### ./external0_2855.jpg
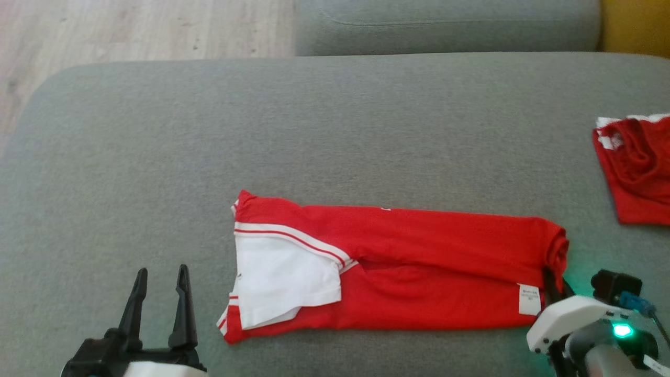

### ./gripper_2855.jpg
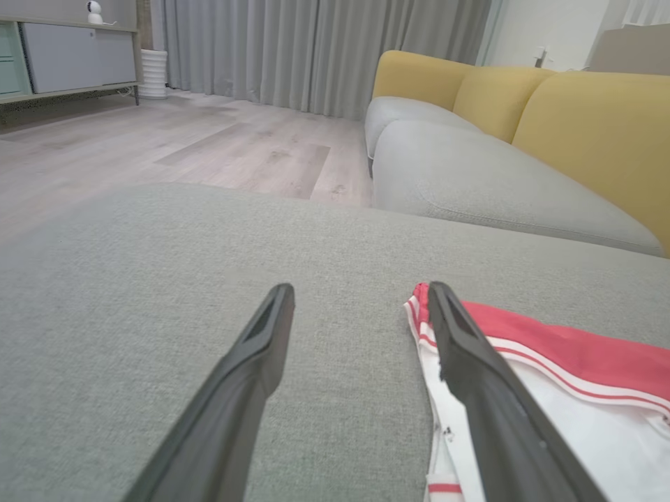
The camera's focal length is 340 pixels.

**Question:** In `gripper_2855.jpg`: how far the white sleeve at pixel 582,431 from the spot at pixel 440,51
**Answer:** 3.827 m

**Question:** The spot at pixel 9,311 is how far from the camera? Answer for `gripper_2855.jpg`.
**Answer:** 0.226 m

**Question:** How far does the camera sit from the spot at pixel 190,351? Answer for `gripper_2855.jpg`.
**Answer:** 0.208 m

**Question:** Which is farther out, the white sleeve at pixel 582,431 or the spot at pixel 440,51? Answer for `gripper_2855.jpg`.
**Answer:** the spot at pixel 440,51

